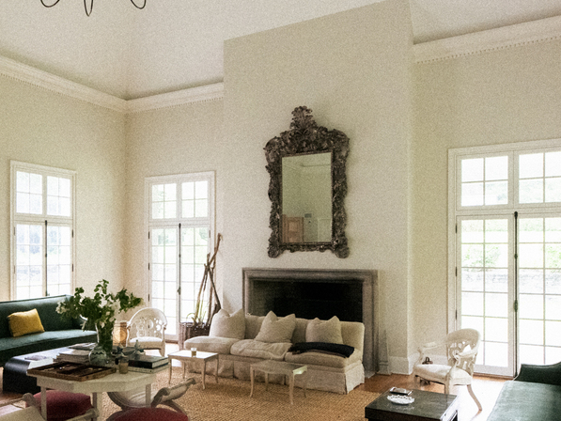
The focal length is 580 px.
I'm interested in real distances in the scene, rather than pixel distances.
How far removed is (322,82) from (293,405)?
14.5ft

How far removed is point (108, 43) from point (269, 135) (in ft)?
10.7

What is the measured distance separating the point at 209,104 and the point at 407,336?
485 cm

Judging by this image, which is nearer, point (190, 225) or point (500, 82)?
point (500, 82)

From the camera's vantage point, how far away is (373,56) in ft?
26.8

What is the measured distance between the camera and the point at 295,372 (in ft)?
20.2

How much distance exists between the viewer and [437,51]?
844 centimetres

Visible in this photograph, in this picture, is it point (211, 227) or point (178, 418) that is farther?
point (211, 227)

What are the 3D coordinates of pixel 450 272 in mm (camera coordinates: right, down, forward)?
(2081, 853, 8140)

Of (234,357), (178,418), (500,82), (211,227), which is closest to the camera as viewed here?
(178,418)

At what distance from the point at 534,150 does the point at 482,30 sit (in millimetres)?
1633

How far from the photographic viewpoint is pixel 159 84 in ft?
33.4

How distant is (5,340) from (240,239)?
143 inches

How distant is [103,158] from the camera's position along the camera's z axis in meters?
9.91

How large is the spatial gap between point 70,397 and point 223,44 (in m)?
6.40

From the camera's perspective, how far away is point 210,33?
939 centimetres

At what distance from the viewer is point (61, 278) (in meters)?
8.84

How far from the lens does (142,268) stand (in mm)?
10039

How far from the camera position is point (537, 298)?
7805 millimetres

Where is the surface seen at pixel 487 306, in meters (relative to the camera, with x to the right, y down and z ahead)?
(2.48, 1.26, 7.97)

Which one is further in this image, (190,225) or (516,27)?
(190,225)

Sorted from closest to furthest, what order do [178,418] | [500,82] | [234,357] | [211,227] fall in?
[178,418] < [234,357] < [500,82] < [211,227]

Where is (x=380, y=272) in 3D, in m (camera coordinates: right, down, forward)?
(1.19, 0.83, 7.91)
